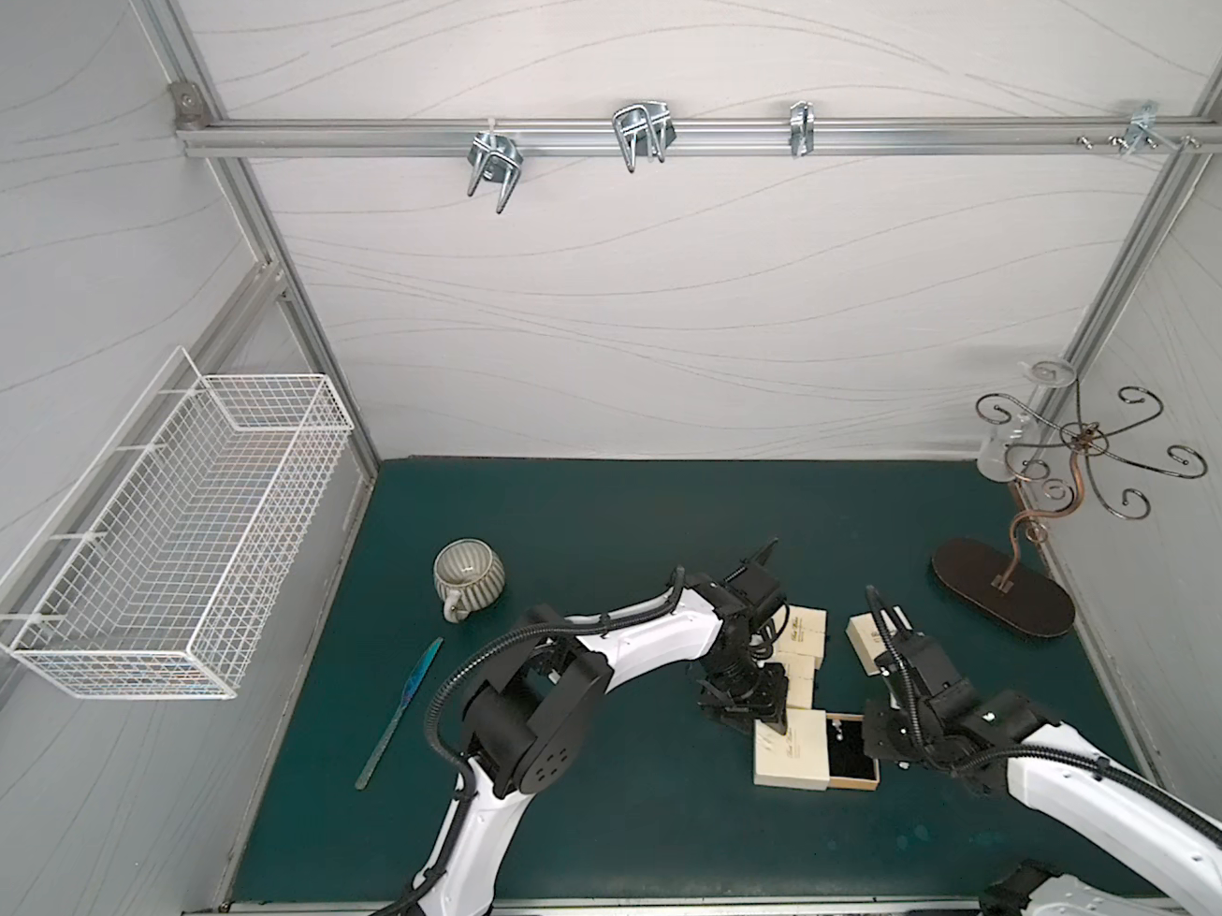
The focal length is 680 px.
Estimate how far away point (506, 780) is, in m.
0.540
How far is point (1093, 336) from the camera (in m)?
1.049
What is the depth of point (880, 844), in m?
0.829
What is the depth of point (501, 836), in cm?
60.1
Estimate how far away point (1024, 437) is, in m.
0.965
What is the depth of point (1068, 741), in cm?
56.4
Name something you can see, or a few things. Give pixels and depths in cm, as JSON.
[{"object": "metal jewelry tree stand", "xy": [1060, 444], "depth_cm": 82.4}, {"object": "grey ribbed ceramic mug", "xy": [469, 570], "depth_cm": 107.4}]
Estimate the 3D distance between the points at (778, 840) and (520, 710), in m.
0.445
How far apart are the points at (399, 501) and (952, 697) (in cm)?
94.5
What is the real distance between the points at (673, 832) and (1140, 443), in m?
0.736
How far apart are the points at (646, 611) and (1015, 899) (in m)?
0.448
